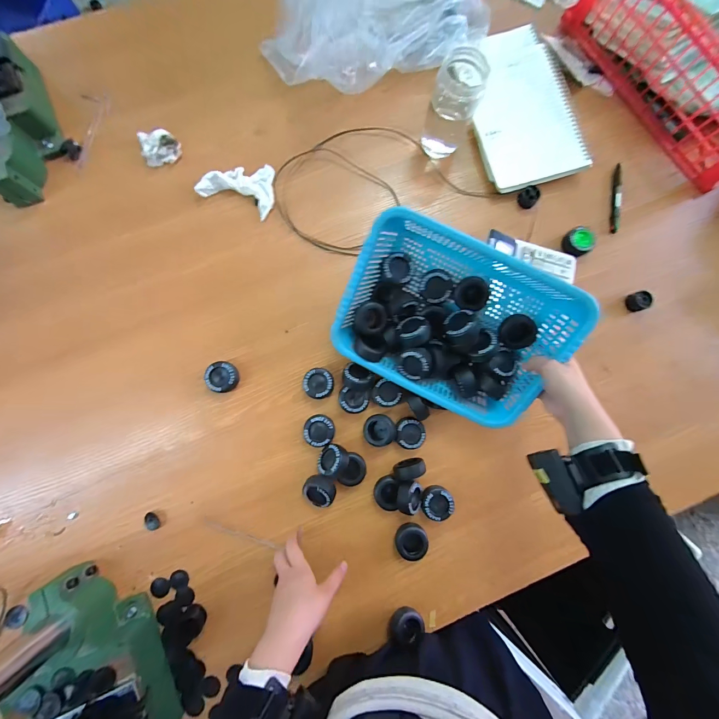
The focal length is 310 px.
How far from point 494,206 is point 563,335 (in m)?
0.298

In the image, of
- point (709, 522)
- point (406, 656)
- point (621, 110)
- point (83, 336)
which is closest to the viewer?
point (406, 656)

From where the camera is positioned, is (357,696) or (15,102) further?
(15,102)

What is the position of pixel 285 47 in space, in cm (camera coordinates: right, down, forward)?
(-12.7, -53.4, 53.8)

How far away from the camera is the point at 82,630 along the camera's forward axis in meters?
0.435

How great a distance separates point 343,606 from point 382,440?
25.9 centimetres

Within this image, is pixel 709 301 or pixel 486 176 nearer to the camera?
pixel 486 176

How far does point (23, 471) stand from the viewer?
1.731ft

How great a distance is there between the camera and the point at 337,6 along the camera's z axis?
19.39 inches

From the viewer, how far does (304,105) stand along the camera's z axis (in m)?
0.644

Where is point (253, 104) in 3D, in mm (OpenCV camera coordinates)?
(-208, -500, 617)

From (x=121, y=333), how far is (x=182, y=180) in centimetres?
29.3

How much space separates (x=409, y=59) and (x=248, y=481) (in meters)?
0.788

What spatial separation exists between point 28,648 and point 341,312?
573 mm

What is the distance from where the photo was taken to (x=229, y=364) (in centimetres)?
50.8

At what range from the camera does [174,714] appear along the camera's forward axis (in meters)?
0.454

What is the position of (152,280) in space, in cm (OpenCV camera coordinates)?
(-36.3, -13.8, 55.2)

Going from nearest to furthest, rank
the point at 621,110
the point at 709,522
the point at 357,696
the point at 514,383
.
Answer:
the point at 357,696 < the point at 514,383 < the point at 621,110 < the point at 709,522

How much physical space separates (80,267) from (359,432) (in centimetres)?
58.5

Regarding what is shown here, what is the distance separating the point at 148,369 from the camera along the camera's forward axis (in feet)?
1.769

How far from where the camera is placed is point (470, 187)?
0.591 meters

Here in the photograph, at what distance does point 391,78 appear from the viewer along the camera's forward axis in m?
0.588
